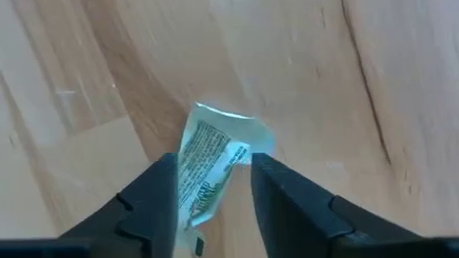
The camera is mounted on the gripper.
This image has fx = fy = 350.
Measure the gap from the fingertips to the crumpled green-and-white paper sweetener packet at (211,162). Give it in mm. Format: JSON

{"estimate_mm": 17}

